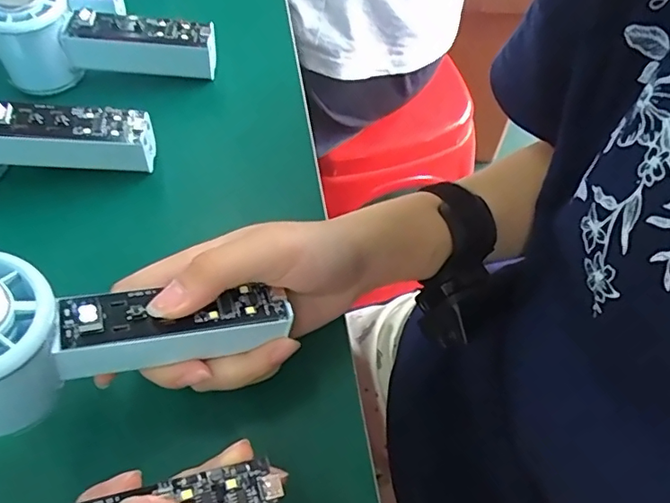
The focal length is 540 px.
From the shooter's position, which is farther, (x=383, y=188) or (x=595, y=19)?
(x=383, y=188)

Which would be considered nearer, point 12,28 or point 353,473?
point 353,473

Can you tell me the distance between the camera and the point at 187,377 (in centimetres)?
23.4

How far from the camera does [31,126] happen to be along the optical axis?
1.025 feet

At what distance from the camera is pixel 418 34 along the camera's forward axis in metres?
0.610

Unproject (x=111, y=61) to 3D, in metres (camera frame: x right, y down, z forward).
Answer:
(-0.155, -0.132, 0.371)

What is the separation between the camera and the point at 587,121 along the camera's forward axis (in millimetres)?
281

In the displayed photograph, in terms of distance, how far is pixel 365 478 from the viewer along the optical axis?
261 millimetres

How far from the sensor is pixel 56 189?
35.0 cm

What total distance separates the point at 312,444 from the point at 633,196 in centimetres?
18.5

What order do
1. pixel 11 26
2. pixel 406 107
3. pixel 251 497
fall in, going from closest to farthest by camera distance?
pixel 251 497, pixel 11 26, pixel 406 107

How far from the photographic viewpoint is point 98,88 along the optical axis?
0.389m

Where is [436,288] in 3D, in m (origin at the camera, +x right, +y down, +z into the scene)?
(0.060, 0.022, 0.322)

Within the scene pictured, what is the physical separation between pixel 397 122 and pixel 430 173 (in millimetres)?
106

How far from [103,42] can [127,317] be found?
0.752 ft

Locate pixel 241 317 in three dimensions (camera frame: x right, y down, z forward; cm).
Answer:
(-4.1, 2.9, 23.2)

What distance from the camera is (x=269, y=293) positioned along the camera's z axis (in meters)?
0.241

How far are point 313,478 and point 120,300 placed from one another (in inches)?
5.05

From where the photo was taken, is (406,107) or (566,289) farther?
(406,107)

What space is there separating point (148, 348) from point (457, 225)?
18.4cm

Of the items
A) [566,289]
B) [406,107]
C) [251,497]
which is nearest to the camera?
[251,497]

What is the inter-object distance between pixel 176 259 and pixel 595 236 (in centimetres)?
19.2

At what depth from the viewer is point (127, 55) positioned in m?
0.367
